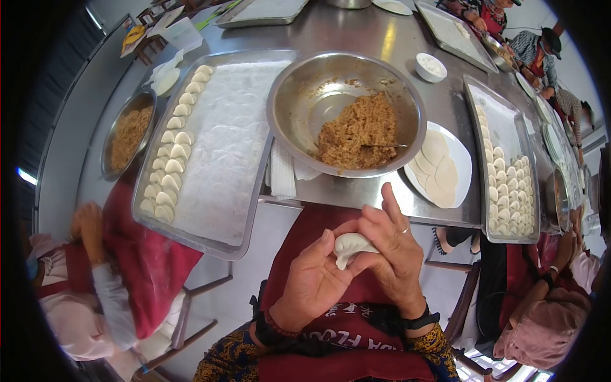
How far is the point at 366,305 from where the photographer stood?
0.312 metres

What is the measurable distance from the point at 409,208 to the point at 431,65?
40.8 cm

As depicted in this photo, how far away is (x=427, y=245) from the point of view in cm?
92.8

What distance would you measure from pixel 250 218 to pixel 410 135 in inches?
12.26

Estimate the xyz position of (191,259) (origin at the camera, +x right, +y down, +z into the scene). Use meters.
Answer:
(-0.392, 0.212, 0.502)

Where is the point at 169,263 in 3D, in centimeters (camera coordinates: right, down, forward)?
(-38.3, 18.4, 38.0)

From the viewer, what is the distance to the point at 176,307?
0.440 meters

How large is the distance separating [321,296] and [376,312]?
0.383ft

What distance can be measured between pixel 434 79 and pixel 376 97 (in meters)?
0.226

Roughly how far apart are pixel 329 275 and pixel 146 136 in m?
0.520

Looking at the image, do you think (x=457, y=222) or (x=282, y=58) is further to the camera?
(x=282, y=58)

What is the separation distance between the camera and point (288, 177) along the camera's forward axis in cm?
34.4

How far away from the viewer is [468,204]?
0.350 m

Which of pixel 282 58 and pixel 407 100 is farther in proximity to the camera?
pixel 282 58

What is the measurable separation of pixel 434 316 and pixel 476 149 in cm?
42.7

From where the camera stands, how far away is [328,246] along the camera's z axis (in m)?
0.227

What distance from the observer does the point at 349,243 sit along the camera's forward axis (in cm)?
21.7

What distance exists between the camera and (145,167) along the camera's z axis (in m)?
0.354

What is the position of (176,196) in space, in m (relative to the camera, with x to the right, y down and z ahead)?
(-0.307, 0.008, 0.351)

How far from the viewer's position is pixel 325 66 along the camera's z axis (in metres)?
0.354
